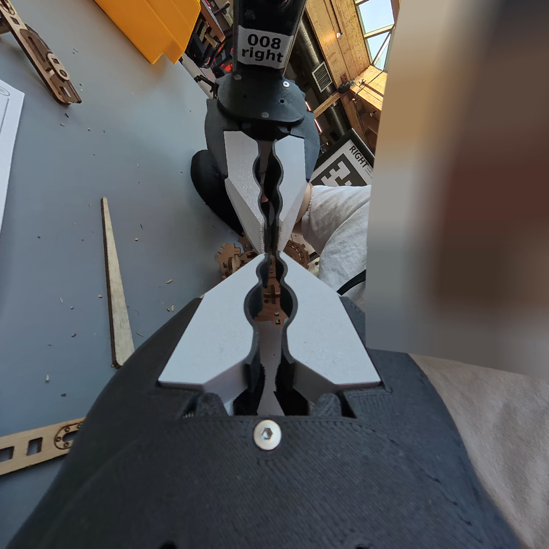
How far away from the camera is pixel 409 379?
65 millimetres

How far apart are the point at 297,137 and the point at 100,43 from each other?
0.26 m

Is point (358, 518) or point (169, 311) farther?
point (169, 311)

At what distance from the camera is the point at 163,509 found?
4.1cm

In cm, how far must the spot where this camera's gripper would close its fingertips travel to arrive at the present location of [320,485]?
12.2

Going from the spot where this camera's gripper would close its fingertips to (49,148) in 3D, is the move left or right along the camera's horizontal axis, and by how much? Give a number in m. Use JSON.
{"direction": "left", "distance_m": 0.129}

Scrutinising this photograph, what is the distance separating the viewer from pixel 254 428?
0.169ft

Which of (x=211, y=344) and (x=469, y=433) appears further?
(x=469, y=433)

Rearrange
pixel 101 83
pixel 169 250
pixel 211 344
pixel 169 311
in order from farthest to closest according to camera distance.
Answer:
1. pixel 101 83
2. pixel 169 250
3. pixel 169 311
4. pixel 211 344

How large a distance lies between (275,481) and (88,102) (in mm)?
266

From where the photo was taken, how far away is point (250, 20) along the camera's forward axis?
15.2cm

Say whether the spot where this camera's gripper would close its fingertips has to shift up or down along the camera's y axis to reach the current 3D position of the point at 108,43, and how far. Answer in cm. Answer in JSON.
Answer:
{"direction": "up", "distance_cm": 24.7}

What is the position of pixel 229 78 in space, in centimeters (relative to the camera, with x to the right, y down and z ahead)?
(-3.6, -15.7, 18.4)

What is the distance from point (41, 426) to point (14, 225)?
0.273ft

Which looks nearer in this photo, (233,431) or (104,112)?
(233,431)

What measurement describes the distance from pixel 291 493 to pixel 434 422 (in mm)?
38

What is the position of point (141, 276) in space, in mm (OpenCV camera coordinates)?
(-81, 1, 141)

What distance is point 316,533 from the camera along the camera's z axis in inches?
1.50

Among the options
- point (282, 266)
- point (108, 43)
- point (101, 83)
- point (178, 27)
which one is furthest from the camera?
point (178, 27)

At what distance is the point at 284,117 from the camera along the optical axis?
18.4 cm

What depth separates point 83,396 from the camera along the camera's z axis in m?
0.09

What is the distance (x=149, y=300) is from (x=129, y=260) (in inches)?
1.08

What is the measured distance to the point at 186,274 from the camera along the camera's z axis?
0.17 meters

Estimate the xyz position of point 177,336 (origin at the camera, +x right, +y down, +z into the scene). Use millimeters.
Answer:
(-33, 21, 78)

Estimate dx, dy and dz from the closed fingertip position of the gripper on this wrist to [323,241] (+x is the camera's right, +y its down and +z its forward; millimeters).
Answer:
(92, -47, 275)

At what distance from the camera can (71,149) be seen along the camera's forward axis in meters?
0.15

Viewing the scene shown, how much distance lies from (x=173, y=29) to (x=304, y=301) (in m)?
0.43
